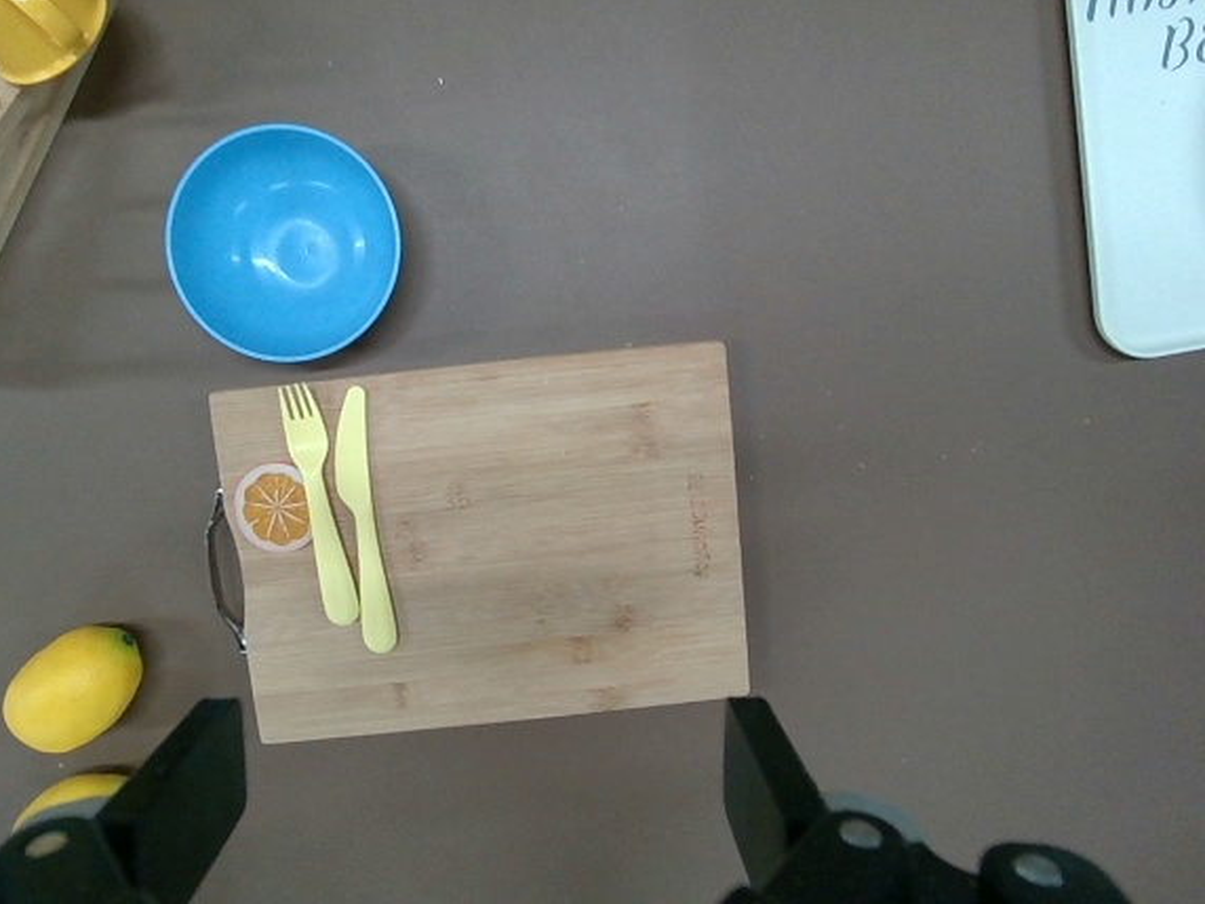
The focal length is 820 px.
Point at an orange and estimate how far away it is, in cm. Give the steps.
Pixel: (270, 494)
Edges: (271, 464), (271, 551)
Size in pixels = 551 - 464 = 87 px
Actual size ≈ 5.6 cm
Distance = focal length * actual size / size in pixels = 820 * 5.6 / 87 = 52.8 cm
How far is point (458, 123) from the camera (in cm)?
51.2
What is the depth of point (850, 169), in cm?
51.9
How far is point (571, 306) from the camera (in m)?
0.525
